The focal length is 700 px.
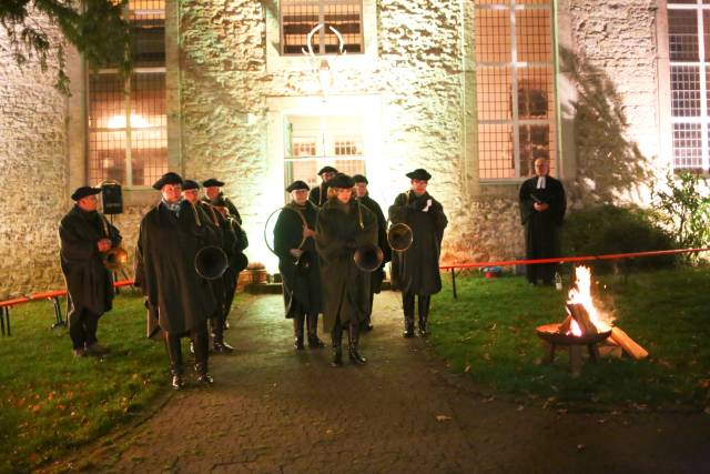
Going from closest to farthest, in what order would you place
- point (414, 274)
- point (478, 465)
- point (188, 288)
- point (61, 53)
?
1. point (478, 465)
2. point (188, 288)
3. point (414, 274)
4. point (61, 53)

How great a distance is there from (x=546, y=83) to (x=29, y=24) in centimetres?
977

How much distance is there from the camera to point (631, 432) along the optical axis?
4.66 m

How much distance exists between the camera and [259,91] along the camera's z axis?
12734 mm

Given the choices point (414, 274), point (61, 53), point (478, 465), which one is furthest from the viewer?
point (61, 53)

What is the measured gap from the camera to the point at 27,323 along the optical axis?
9.98 metres

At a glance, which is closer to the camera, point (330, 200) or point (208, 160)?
point (330, 200)

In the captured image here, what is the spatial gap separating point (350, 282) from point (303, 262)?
79 centimetres

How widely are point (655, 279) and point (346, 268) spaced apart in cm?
638

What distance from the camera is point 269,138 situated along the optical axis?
12734 millimetres

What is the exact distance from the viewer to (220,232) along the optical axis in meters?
6.32

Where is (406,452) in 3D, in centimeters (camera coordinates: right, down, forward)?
(33, 137, 444)

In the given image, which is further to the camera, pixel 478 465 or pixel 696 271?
pixel 696 271

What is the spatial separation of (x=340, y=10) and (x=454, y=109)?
2825 millimetres

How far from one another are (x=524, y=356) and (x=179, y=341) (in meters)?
3.19

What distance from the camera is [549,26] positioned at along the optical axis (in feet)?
43.9

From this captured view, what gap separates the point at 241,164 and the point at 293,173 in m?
1.47

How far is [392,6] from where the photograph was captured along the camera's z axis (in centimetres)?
1273

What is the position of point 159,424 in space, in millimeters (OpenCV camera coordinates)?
(-1454, 1392, 5180)

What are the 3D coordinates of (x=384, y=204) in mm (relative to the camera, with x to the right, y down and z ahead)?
(534, -584, 12672)

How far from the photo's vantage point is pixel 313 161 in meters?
14.1

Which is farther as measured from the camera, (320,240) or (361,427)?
(320,240)

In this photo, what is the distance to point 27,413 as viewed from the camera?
555 cm
